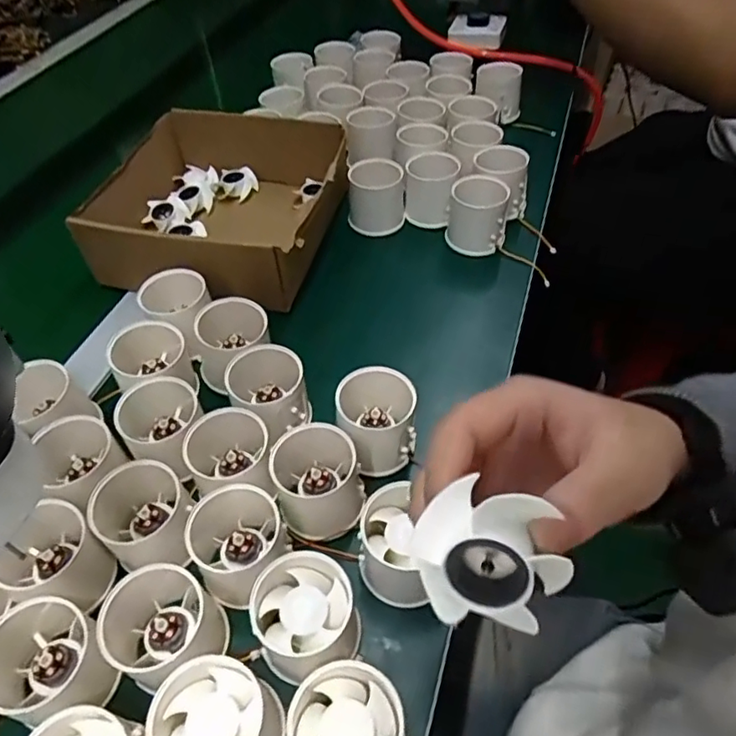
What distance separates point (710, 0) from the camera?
60.3 cm

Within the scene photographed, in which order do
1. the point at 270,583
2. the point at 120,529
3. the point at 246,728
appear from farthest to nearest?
the point at 120,529, the point at 270,583, the point at 246,728

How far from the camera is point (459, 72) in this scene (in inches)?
26.78

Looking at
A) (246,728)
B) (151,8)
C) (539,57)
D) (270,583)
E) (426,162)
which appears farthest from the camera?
(151,8)

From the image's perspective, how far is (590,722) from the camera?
0.384 meters

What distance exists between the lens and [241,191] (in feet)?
1.989

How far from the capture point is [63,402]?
39.6 centimetres

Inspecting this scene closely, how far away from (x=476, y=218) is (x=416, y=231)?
0.065 m

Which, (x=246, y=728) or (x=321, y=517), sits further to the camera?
(x=321, y=517)

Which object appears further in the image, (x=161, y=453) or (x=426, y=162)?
(x=426, y=162)

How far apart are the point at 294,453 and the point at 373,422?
0.059m

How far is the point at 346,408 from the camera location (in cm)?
40.9

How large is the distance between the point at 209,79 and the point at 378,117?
0.818 m

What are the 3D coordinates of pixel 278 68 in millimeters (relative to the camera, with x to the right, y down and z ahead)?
(-109, -362, 708)

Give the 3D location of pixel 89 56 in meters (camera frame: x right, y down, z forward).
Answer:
(-0.531, -0.595, 1.120)

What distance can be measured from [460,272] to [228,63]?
1123mm

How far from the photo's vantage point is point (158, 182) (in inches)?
23.50

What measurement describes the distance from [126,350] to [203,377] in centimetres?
5.8

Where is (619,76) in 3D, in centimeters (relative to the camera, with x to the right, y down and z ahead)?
(52.6, -61.0, 122.7)

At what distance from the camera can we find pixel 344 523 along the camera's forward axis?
364 millimetres

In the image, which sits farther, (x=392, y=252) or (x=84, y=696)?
(x=392, y=252)

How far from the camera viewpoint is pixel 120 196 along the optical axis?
1.804ft

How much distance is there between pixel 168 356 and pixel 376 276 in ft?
0.757
